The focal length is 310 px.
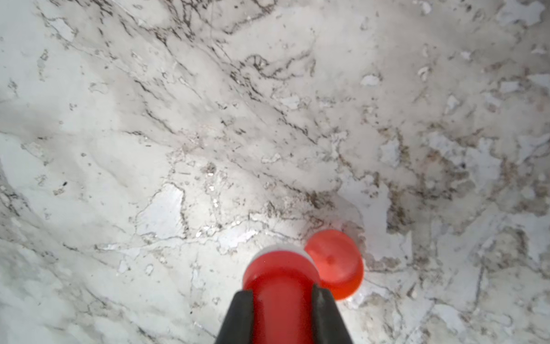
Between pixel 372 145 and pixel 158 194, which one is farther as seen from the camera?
pixel 158 194

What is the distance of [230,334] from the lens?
8.0cm

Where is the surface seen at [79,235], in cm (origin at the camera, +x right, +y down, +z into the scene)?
(-9.9, 2.9, 16.1)

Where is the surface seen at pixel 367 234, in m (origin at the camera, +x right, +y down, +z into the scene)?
(0.040, 0.024, 0.137)

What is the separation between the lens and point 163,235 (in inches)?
6.03

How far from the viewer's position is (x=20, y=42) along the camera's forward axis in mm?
145

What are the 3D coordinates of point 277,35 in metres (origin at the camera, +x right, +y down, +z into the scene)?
(0.001, -0.054, 0.126)

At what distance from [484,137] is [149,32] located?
0.15 m

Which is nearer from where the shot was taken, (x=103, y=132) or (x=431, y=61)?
(x=431, y=61)

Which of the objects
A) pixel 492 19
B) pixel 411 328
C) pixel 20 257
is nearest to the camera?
pixel 492 19

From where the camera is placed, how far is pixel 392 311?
0.465ft

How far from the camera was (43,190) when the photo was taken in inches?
6.27

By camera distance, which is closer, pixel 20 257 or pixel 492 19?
pixel 492 19

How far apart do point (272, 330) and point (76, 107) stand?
133 millimetres

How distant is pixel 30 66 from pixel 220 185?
0.361 ft

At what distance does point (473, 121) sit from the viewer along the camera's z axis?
0.12m

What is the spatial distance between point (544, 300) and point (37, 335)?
0.24 m

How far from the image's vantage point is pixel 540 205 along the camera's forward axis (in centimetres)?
12.3

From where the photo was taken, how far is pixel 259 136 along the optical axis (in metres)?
0.14

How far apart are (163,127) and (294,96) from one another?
2.46 inches

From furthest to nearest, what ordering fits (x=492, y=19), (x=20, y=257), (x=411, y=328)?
(x=20, y=257) → (x=411, y=328) → (x=492, y=19)

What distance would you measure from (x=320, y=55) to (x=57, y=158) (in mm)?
137

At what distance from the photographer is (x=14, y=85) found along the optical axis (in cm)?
15.0
